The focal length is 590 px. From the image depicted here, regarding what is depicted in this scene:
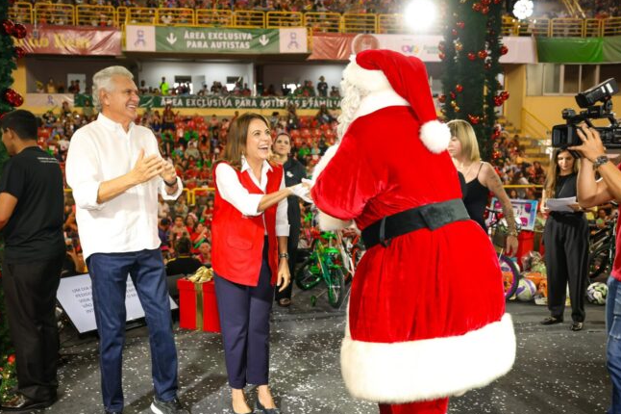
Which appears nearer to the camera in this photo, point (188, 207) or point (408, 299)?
point (408, 299)

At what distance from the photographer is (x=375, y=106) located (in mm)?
1945

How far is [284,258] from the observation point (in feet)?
11.1

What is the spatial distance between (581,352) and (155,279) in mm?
3273

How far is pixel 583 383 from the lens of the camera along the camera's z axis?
12.6 ft

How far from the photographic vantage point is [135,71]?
22.1 meters

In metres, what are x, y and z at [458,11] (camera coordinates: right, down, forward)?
(1.70, -2.25, 6.78)

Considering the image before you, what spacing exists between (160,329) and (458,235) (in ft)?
6.07

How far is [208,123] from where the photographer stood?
657 inches

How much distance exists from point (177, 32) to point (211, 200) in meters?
8.98

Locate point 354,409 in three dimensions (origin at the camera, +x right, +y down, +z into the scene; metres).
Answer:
(0.25, 1.16, 3.38)

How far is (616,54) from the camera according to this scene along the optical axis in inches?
761

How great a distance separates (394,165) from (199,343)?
10.8ft

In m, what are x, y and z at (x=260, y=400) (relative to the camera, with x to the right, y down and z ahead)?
(-0.29, 1.09, 3.32)

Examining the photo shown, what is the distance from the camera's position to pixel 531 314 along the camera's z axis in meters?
5.76

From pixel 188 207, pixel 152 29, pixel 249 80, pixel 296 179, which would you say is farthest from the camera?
pixel 249 80

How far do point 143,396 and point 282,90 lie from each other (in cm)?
1977

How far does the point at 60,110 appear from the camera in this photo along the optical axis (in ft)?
57.6

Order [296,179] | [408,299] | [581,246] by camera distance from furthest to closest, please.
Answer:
[296,179] > [581,246] > [408,299]

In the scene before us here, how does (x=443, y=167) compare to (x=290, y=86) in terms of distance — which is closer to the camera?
(x=443, y=167)

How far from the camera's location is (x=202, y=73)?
22.7 meters

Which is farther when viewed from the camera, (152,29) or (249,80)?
(249,80)

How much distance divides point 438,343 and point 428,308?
0.37 ft
